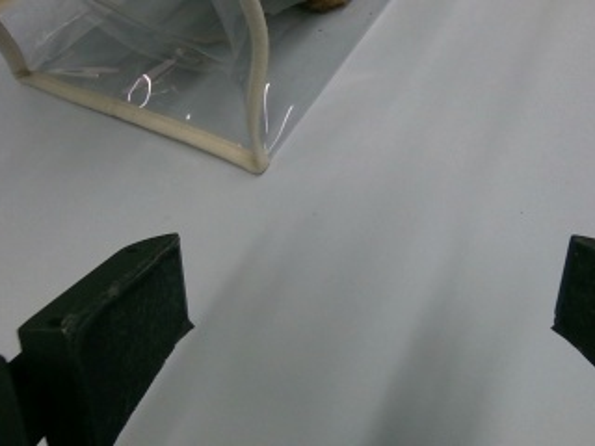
The bag located at [257, 158] lies at roughly 237 millimeters from the camera.
Straight-line distance, the spot at pixel [302, 249] to the bag located at [257, 158]: 63 millimeters.
The distance from the camera to the spot at pixel [536, 41] is 260 millimeters.
Measured from the camera, the farther of the spot at pixel [290, 19] and the spot at pixel [315, 210] is the spot at pixel [290, 19].
The Euclidean distance from the spot at pixel [536, 41] to the spot at pixel [315, 210] measures 197 millimeters.
